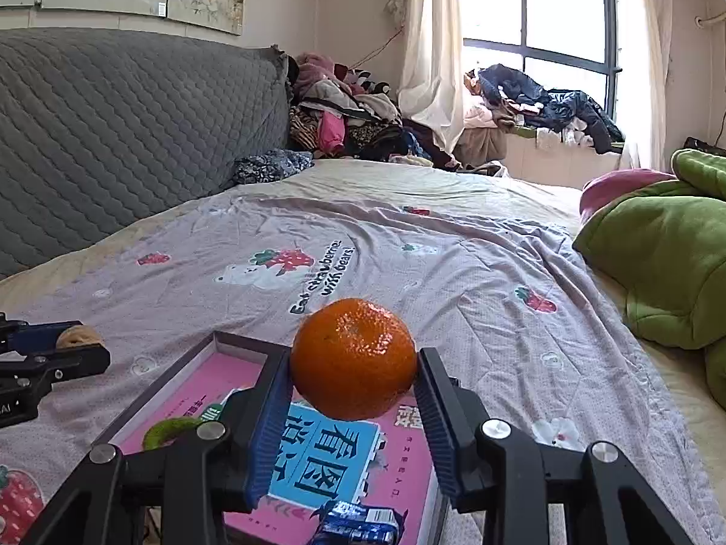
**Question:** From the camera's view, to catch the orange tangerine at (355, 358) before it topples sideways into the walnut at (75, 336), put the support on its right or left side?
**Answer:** left

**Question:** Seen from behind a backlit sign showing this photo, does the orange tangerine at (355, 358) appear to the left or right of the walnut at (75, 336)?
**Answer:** left

